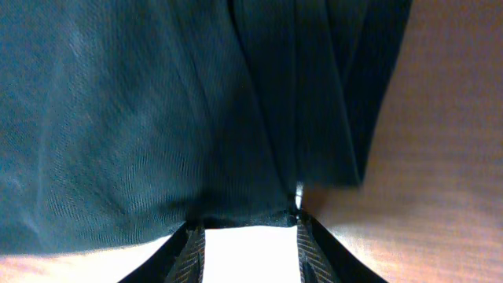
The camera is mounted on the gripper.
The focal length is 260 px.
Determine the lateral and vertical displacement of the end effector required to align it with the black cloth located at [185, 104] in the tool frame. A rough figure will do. Left 0.02 metres, then up 0.05 metres
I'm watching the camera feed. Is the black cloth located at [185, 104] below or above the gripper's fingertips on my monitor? Above
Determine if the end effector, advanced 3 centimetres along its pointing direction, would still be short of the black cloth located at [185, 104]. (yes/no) No
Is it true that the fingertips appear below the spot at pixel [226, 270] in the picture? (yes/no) No
